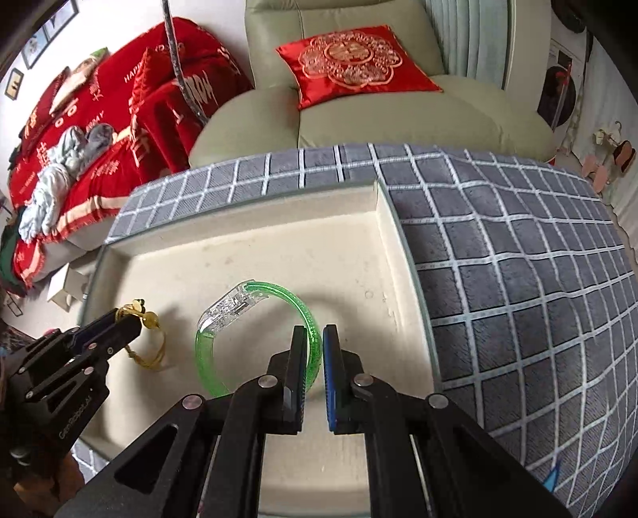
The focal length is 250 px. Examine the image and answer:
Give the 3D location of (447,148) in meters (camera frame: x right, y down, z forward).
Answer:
(0.154, -0.141, 0.222)

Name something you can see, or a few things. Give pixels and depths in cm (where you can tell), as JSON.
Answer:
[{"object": "checked cloth", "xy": [519, 279], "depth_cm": 14.3}, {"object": "bracelet", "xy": [147, 318]}, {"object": "tray", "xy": [359, 279], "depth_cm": 16.7}, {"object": "green translucent bangle", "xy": [256, 289]}]

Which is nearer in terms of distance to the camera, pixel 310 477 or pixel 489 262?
pixel 310 477

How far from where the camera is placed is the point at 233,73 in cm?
86.3

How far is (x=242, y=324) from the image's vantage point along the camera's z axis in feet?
0.536

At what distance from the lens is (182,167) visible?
631 mm

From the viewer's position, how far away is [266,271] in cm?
18.1

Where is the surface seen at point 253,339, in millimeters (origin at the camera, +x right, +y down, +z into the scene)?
(-39, 45, 157)

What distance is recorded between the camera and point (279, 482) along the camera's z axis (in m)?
0.109

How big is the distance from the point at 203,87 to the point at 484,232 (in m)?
0.988

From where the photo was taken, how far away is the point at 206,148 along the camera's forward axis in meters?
0.443

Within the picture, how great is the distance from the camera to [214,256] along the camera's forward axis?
0.651ft

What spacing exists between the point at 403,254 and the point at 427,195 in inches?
3.80

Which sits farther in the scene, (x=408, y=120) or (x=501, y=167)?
(x=408, y=120)

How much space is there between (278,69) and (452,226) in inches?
33.76

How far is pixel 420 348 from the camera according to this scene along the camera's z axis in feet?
0.395

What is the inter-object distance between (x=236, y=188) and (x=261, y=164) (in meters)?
0.041

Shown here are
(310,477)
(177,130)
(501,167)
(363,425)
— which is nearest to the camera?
(363,425)
